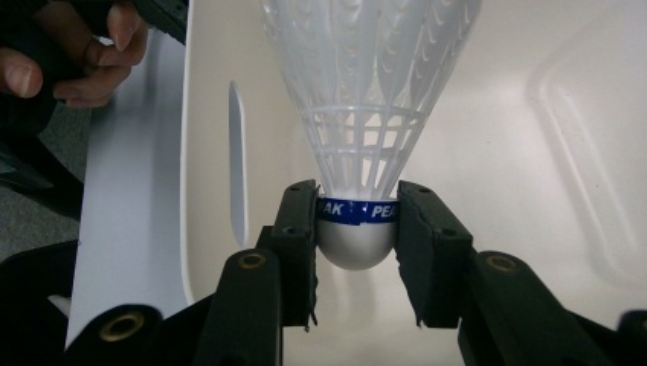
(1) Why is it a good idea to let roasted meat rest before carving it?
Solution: Resting helps the meat keep more of its juices when it is cut.
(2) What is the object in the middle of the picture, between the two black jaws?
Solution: It is a white shuttlecock with a blue band.
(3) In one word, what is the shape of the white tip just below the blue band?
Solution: Rounded
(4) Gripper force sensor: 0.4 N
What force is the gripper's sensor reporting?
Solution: 0.4 N
(5) Which is nearer to us in this shot, the point at (263, 121) or the shuttlecock near (356, 229)?
Solution: the shuttlecock near (356, 229)
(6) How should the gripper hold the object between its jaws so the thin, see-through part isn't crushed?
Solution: Gently, by the solid end
